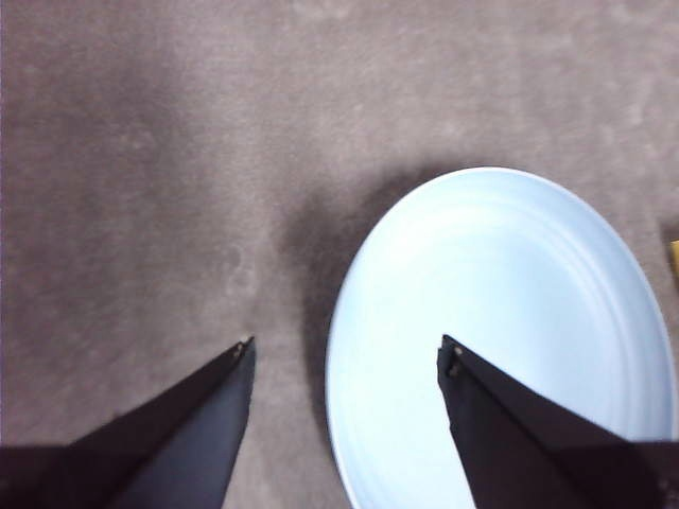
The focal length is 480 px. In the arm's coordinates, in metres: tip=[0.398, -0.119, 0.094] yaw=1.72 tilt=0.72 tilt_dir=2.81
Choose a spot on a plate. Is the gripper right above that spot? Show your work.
Plate: pixel (493, 259)
Spot straight below the gripper: (270, 365)
Error right in the picture ≈ 0.121 m
Error up in the picture ≈ 0.059 m
Picture right, in the arm's axes = (cos(yaw), sin(yaw)) = (cos(1.72), sin(1.72)) = (-0.149, 0.989)
Picture up, in the arm's axes = (-sin(yaw), cos(yaw)) = (-0.989, -0.149)
Move = error right · picture right + error up · picture up = 0.121 · (-0.149, 0.989) + 0.059 · (-0.989, -0.149) = (-0.076, 0.111) m
Target = tip + move = (0.398, -0.119) + (-0.076, 0.111) = (0.322, -0.008) m
Length of the move = √((-0.076)² + 0.111²) = 0.135 m
Lined up (within 0.02 m)? 0.135 ≥ 0.02, so no
